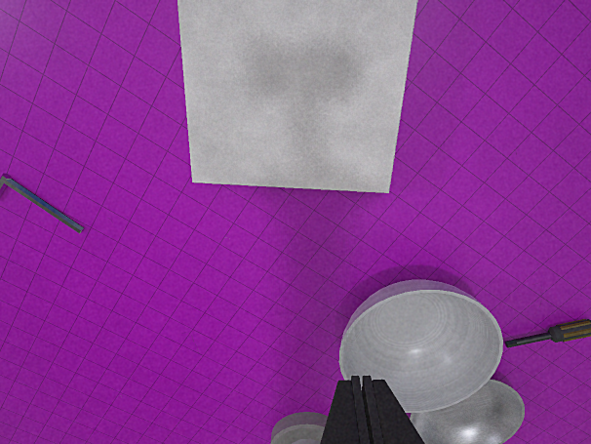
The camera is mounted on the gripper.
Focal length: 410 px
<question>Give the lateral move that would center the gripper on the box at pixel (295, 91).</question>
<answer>Left by 21 millimeters.</answer>
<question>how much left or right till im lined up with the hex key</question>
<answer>Left by 252 millimeters.</answer>
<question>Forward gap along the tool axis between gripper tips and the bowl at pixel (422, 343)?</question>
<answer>284 millimeters.</answer>
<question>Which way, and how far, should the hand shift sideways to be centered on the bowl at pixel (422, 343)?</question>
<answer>Right by 109 millimeters.</answer>
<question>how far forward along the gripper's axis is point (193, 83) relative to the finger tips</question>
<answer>239 millimeters.</answer>
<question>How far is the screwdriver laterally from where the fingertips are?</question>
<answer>Right by 242 millimeters.</answer>
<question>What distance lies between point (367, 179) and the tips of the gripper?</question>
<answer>244 millimeters.</answer>
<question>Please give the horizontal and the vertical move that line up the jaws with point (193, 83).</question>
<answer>Left by 92 millimeters; up by 53 millimeters.</answer>
